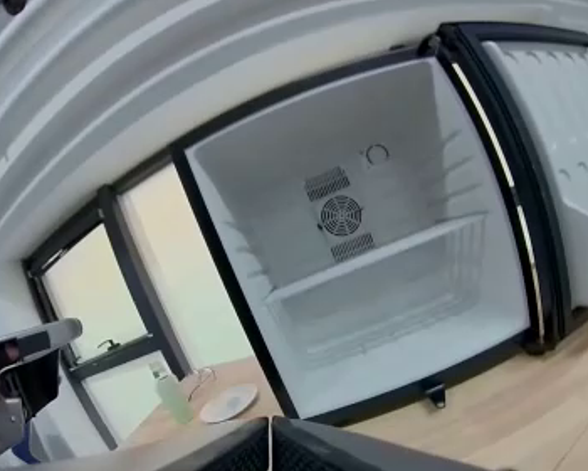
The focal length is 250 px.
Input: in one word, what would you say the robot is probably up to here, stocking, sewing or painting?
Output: stocking
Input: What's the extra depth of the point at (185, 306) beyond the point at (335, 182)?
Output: 66.6 cm
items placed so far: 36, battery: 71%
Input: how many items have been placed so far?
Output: 36 items have been placed so far.
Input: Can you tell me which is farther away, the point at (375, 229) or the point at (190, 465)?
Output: The point at (375, 229)
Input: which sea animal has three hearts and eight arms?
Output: an octopus
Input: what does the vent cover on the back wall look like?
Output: round grille with rings and spokes
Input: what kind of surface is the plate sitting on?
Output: it's on a light wood-look tabletop.
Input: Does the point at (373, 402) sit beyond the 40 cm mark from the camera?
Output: No
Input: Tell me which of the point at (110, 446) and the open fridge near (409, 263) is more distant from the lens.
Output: The point at (110, 446)
